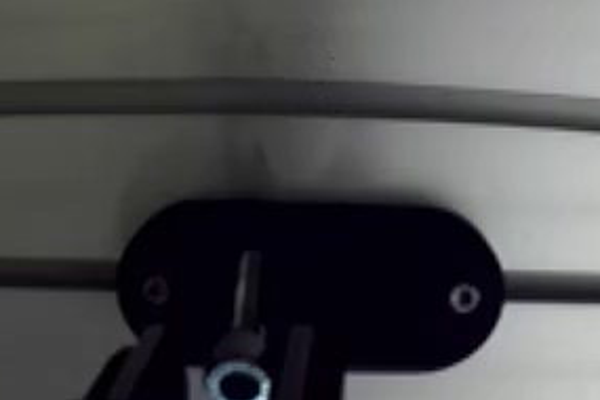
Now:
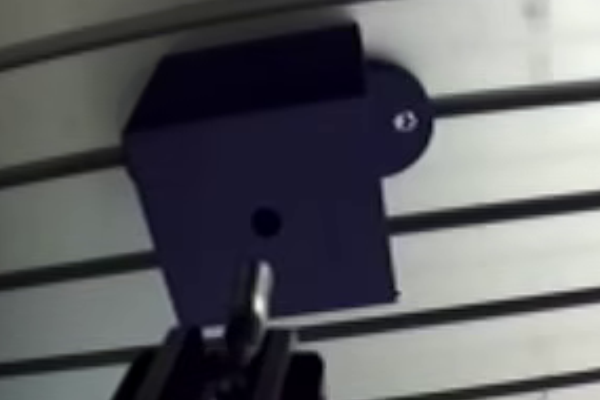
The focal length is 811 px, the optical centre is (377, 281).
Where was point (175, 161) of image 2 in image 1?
out of view
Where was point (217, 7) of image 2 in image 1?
out of view
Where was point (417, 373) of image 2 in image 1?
out of view
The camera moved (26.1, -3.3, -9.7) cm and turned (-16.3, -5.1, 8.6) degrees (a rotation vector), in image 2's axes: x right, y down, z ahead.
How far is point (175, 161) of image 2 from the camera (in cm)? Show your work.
Same point in image 1: out of view, so can't triangulate
Estimated depth ≈ 23.4 cm
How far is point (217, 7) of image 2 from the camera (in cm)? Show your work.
Same point in image 1: out of view, so can't triangulate
Estimated depth ≈ 28.3 cm
